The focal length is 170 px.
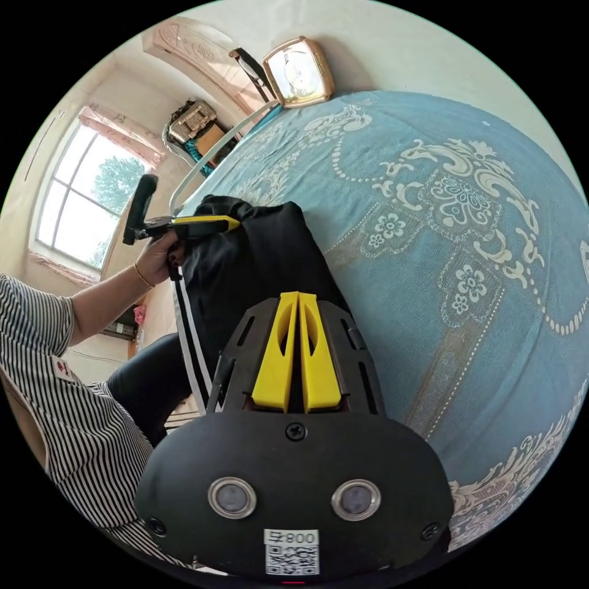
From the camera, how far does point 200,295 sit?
13.06 inches

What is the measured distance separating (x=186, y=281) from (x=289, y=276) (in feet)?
1.000

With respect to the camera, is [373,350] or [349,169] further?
[349,169]

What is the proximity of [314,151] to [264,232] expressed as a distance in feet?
0.905

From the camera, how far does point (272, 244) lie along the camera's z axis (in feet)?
0.841

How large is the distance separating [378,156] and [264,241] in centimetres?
26.6

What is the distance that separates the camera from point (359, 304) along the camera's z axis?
0.606 feet

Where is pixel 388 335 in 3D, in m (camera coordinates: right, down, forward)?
(0.096, 0.038, 0.158)

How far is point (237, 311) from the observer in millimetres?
266

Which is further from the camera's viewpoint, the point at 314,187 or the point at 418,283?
the point at 314,187

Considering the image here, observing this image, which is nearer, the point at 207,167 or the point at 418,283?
the point at 418,283

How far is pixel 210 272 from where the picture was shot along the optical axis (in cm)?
33.8

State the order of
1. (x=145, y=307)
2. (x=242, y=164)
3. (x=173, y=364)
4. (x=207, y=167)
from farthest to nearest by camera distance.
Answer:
(x=145, y=307), (x=207, y=167), (x=242, y=164), (x=173, y=364)

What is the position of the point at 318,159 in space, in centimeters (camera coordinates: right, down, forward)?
(5.4, -31.3, 31.2)

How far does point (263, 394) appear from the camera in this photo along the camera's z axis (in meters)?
0.060

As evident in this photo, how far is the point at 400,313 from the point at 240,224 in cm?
31.8

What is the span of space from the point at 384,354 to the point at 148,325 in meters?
3.366

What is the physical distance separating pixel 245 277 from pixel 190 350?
18.1cm

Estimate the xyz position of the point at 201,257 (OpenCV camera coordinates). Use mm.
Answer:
(-224, -99, 376)

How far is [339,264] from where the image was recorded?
21.2 centimetres

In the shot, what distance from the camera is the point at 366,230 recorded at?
0.678 ft

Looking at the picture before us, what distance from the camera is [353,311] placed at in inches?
7.29

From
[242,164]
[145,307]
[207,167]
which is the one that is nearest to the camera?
[242,164]
